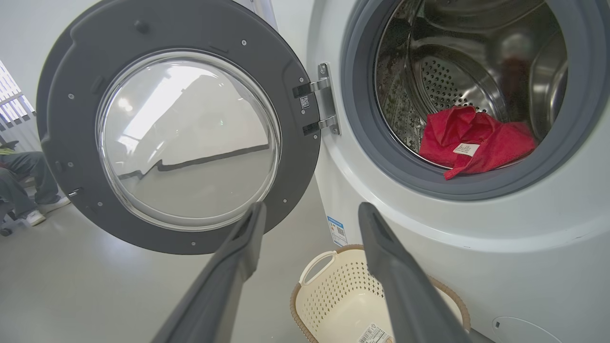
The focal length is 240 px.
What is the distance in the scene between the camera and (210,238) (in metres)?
0.441

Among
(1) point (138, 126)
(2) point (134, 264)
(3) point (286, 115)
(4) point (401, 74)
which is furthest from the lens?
(2) point (134, 264)

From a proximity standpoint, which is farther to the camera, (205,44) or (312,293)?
(312,293)

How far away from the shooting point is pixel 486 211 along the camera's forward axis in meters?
0.310

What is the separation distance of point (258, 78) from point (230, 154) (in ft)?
0.430

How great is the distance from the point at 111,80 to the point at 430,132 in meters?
0.523

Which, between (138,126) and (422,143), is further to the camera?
(422,143)

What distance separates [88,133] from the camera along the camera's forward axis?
33.0cm

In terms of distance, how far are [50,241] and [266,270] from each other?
4.510 ft

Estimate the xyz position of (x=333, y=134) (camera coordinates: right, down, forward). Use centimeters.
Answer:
(6.6, -7.4, 48.1)

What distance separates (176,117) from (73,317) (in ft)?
2.801

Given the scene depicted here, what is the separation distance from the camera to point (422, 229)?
1.313 feet

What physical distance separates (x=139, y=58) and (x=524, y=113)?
2.365ft

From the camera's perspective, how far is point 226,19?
334 mm

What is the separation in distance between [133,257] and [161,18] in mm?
950

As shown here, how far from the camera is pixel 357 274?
0.535 m

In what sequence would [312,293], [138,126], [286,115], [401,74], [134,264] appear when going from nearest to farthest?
[138,126]
[286,115]
[312,293]
[401,74]
[134,264]

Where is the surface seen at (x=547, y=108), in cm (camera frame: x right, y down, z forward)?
(49.1, -12.3, 43.4)

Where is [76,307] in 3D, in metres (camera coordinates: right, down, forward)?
(-0.759, 0.464, 0.738)

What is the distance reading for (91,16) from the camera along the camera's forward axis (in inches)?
11.19

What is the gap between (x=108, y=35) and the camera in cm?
29.7

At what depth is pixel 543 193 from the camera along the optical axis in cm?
24.9

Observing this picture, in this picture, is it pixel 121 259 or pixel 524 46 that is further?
pixel 121 259
